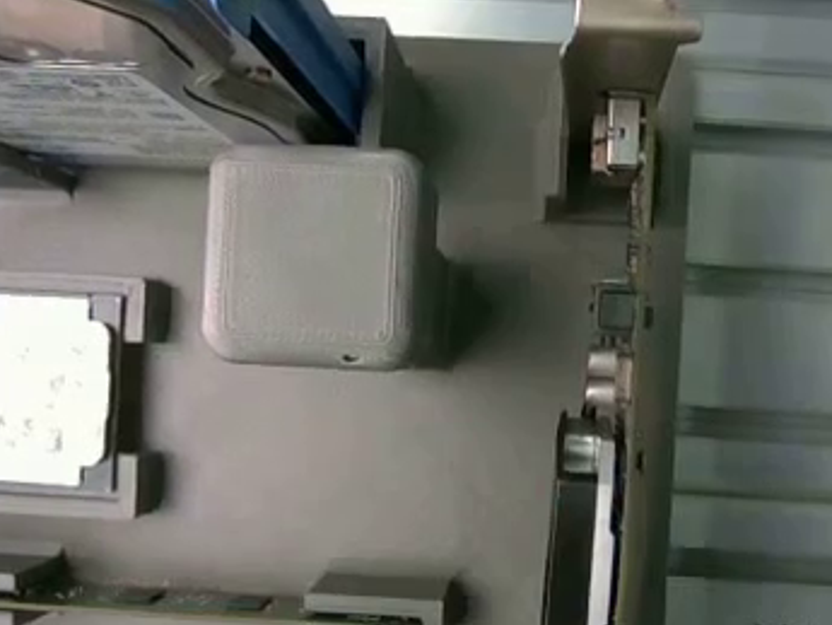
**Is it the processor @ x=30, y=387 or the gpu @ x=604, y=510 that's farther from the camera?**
It's the processor.

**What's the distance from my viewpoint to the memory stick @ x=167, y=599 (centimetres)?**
About 25.1 cm.

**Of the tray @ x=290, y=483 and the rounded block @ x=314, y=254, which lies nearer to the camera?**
The rounded block sits closer.

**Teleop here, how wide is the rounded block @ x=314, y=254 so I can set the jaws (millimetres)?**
About 28 mm.

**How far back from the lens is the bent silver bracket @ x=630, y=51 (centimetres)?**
Approximately 15.1 cm.

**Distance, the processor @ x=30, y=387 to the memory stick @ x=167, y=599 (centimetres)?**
Looks like 6.7 cm.

